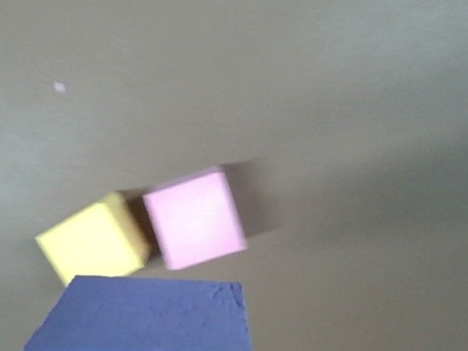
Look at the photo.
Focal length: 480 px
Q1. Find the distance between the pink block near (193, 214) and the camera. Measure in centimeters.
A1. Depth: 37.2 cm.

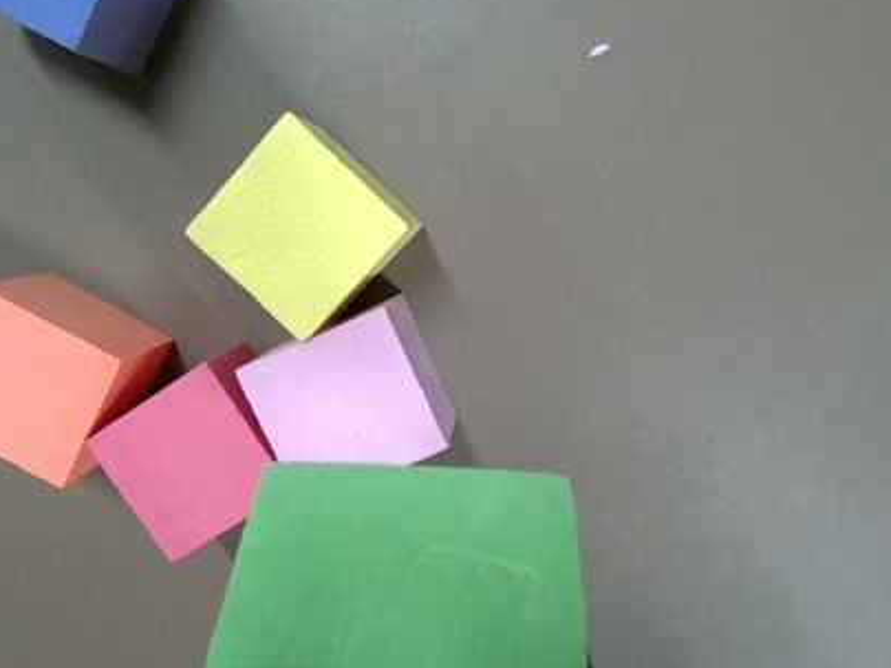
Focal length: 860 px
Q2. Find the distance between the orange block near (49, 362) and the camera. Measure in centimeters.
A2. Depth: 32.7 cm.

